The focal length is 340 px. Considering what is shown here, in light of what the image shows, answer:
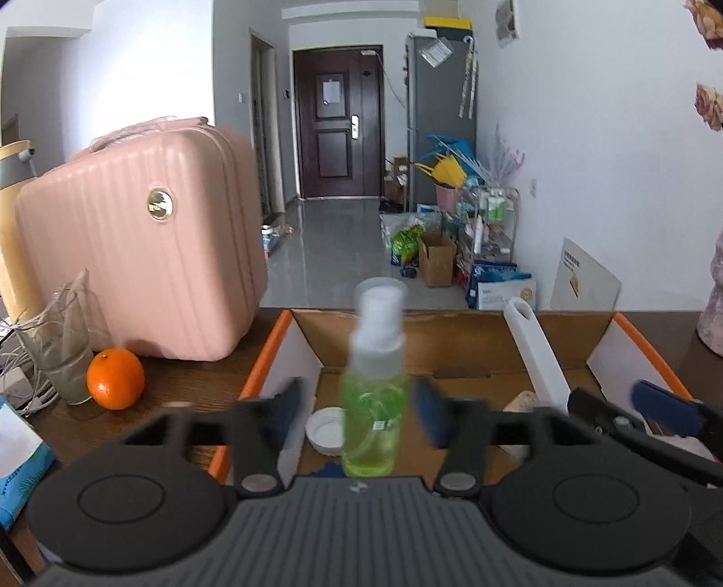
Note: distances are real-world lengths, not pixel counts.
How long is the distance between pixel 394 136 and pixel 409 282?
271.9 cm

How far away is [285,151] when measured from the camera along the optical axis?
3786mm

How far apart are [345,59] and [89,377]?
461.0 centimetres

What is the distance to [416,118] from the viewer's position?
8.144 ft

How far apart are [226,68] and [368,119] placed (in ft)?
7.443

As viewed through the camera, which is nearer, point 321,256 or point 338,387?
point 338,387

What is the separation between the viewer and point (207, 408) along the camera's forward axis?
277 mm

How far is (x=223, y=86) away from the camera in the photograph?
7.123ft

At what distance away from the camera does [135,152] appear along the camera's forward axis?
0.711 feet

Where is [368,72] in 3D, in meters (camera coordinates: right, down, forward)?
(0.091, -2.853, 3.725)

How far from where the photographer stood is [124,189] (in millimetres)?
230

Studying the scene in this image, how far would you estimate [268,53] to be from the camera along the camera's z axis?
120.16 inches

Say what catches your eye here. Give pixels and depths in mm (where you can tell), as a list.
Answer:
- white cap (326,427): 243 mm
- green spray bottle (373,397): 126 mm
- glass (67,356)
- tissue pack (17,470)
- pink suitcase (143,243): 256 mm
- open cardboard box (452,342): 300 mm

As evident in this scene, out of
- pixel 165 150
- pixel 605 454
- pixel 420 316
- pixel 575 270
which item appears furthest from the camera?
pixel 575 270

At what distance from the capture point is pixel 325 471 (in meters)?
0.212

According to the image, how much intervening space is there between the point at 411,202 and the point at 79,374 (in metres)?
2.872

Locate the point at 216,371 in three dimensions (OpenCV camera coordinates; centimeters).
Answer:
(-15.0, 8.0, 32.4)

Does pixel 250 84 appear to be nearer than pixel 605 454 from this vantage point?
No
